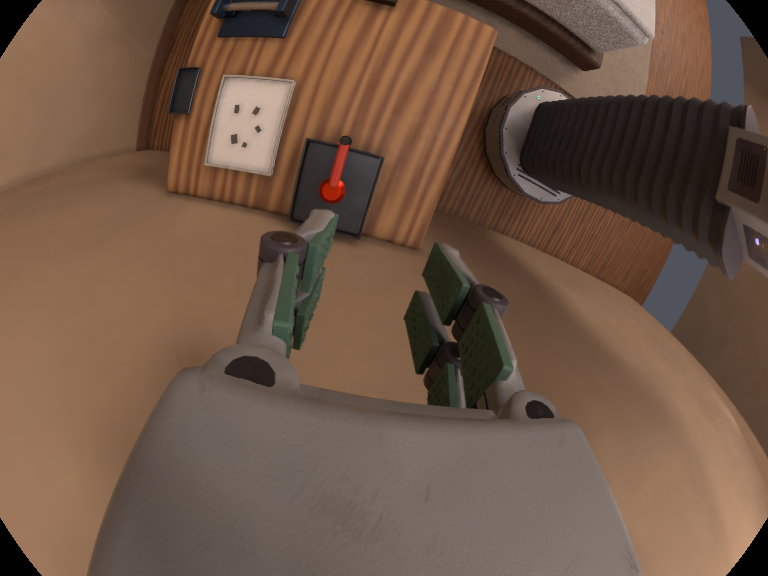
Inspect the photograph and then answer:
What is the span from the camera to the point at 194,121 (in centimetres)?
44.1

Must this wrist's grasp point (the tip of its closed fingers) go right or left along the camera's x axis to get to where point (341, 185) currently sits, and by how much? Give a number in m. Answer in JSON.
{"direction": "left", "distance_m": 0.076}

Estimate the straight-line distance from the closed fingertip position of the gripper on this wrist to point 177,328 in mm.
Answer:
228

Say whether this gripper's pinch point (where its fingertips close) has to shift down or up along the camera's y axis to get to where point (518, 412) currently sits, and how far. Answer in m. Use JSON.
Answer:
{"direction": "down", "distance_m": 0.026}

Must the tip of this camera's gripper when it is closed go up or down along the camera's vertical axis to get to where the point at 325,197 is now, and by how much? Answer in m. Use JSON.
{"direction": "up", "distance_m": 0.172}

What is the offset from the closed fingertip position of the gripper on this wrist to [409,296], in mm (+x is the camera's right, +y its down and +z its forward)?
(46, 15, 303)

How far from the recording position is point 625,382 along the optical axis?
0.394 metres

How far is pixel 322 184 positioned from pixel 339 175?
0.131 ft

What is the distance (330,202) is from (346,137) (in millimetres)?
131

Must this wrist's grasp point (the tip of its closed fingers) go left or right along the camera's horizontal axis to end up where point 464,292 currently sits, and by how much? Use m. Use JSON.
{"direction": "right", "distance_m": 0.035}

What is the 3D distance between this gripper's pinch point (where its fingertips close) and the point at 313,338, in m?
0.177

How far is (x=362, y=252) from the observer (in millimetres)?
533

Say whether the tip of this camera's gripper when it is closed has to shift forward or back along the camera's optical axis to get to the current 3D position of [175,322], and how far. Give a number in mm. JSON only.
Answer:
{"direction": "forward", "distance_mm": 93}

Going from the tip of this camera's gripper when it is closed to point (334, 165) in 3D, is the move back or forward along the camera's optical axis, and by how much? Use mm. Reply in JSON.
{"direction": "forward", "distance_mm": 324}

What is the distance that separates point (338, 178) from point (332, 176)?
12 millimetres

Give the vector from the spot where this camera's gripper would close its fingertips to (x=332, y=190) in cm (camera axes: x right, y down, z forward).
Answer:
(-9.3, -18.4, 35.4)

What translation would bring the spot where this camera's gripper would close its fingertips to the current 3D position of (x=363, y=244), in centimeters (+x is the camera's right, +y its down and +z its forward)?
(-3.9, -9.3, 44.5)

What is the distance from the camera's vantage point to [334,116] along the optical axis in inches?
18.88

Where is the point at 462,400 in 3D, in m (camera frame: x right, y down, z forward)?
(0.028, 0.040, 0.087)

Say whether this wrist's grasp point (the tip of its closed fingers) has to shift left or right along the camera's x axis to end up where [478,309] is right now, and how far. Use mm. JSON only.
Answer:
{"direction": "right", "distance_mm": 38}
